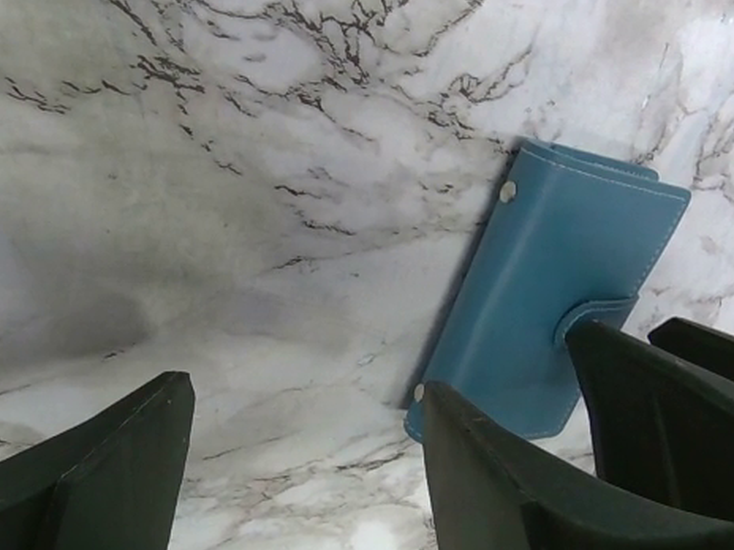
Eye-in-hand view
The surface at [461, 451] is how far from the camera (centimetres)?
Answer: 10.2cm.
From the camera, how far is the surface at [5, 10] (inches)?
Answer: 4.3in.
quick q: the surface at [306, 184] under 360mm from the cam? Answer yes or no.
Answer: Yes.
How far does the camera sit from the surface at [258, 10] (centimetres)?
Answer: 13.3cm.
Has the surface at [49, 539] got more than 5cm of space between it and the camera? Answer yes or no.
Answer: Yes.
